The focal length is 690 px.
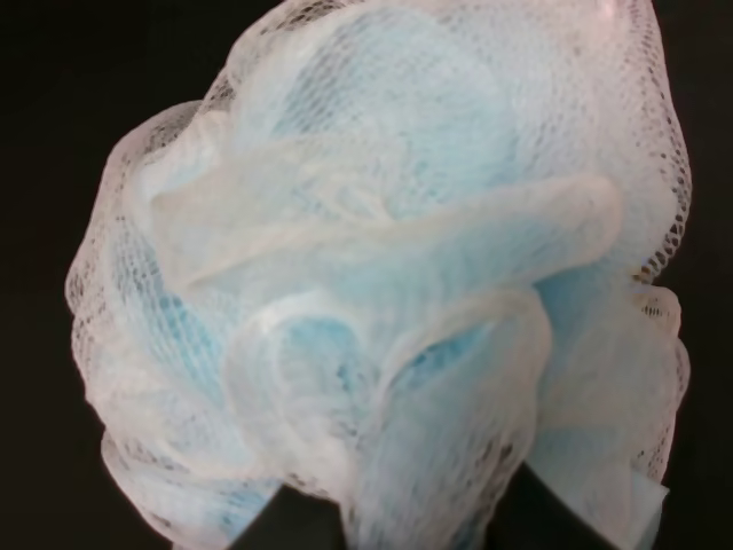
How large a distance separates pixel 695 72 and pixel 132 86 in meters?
0.313

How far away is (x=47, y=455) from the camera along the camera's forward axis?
29.2 cm

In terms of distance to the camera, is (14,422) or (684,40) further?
(684,40)

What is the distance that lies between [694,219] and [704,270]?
1.18 inches

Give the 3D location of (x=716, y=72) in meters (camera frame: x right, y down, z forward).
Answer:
(0.203, -0.122, 0.414)

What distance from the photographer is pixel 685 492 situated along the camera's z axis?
380 mm

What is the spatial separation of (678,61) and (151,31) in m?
0.292

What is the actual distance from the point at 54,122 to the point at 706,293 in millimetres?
348

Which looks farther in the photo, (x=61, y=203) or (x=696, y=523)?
(x=696, y=523)

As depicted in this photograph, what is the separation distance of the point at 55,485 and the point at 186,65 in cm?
19.5

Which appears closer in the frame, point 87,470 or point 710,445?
point 87,470

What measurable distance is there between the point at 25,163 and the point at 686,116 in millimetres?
349

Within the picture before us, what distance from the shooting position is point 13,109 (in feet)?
1.000

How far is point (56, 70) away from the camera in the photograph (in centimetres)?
30.9

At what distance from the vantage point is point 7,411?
29.0 cm

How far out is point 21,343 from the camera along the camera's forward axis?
295 mm

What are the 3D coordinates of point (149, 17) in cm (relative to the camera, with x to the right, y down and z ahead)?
(-10.3, -12.1, 32.4)

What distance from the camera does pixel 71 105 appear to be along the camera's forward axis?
312mm

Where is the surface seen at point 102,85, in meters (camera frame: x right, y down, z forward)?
(-0.122, -0.088, 0.317)

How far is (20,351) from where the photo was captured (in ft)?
0.965

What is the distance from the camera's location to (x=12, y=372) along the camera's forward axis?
292 millimetres
